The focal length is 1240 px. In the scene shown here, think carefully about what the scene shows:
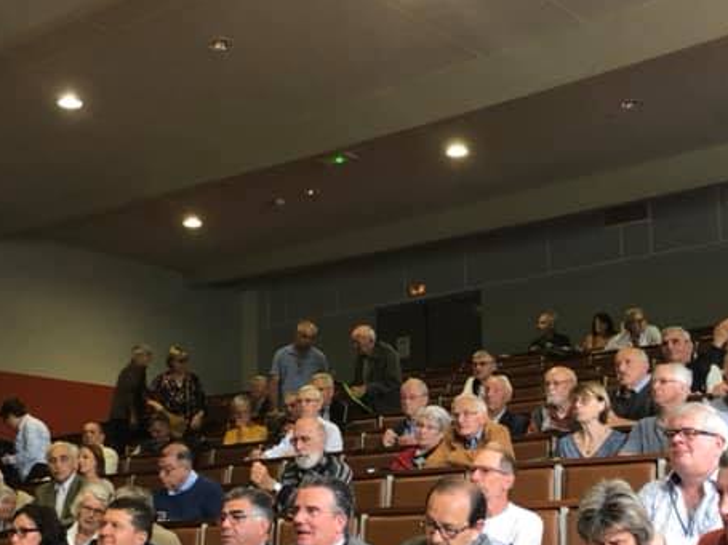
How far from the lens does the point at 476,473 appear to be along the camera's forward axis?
3597mm

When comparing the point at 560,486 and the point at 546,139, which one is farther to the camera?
the point at 546,139

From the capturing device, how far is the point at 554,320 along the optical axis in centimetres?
1095

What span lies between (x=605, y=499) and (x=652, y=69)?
19.5 feet

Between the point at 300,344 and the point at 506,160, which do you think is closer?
the point at 300,344

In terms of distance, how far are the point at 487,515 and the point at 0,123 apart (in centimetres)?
652

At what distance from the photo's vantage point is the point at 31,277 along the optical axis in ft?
38.2

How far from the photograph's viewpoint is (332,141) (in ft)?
28.3

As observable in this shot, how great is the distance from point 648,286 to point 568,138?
2.13 metres

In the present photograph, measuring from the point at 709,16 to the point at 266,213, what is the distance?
5.34m

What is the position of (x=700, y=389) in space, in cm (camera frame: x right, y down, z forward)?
(178, 62, 660)

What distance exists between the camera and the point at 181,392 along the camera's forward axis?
354 inches

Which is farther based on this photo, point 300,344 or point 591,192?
point 591,192

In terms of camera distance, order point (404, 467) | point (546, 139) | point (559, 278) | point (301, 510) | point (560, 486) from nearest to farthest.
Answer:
point (301, 510) → point (560, 486) → point (404, 467) → point (546, 139) → point (559, 278)

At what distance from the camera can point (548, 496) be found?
462 centimetres

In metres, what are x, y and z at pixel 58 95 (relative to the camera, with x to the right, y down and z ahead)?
(-2.07, -1.19, 8.45)

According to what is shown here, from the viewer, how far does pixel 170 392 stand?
8.95 meters

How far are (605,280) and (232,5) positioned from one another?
17.9ft

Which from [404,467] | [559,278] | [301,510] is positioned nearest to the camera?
[301,510]

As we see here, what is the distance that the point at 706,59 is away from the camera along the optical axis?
8.22 m

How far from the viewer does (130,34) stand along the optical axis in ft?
24.9

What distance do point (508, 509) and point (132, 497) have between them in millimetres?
1158

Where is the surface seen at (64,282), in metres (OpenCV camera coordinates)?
(-2.92, 0.10, 12.01)
